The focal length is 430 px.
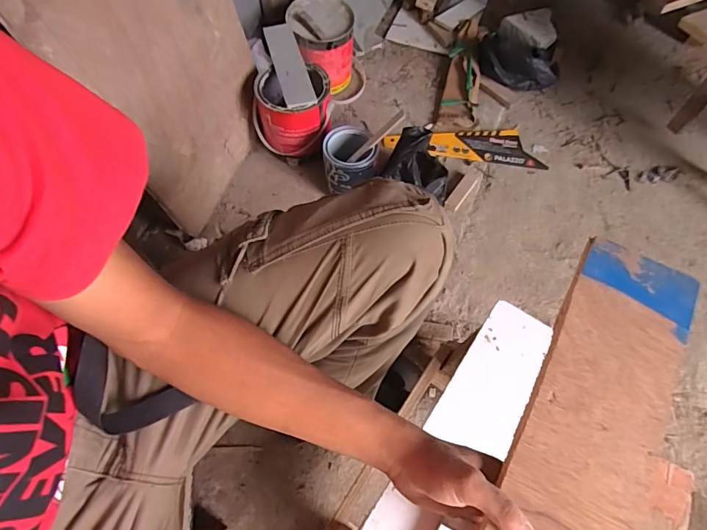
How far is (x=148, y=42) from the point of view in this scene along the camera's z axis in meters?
0.66

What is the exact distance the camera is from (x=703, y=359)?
2.554ft

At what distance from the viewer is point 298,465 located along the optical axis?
0.73 m

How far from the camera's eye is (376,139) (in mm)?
831

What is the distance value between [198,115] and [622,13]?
4.111 feet

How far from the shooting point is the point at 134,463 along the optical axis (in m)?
0.40

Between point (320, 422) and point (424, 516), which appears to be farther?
point (424, 516)

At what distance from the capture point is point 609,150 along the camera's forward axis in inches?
39.41

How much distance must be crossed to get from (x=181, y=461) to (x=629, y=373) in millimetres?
424

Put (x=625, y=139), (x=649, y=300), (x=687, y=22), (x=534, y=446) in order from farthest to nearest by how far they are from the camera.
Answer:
(x=625, y=139)
(x=687, y=22)
(x=649, y=300)
(x=534, y=446)

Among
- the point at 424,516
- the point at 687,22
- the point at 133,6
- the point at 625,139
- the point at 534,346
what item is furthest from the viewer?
the point at 625,139

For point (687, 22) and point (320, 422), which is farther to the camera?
point (687, 22)

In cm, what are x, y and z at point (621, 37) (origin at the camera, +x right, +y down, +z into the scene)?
(72.7, -61.8, 117.1)

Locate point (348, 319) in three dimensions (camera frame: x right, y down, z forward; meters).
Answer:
(-0.005, 0.052, 0.410)

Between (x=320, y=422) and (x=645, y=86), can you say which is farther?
(x=645, y=86)

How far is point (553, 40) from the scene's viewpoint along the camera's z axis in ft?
3.62

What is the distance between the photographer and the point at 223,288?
416 millimetres

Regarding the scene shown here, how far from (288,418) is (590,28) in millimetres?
1329

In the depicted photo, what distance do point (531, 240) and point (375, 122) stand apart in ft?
1.47

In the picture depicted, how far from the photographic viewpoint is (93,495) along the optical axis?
0.39m

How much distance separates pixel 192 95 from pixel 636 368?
0.78m

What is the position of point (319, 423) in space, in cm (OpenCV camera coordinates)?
(-3.0, 13.8, 37.5)

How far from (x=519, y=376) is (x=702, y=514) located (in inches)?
18.20
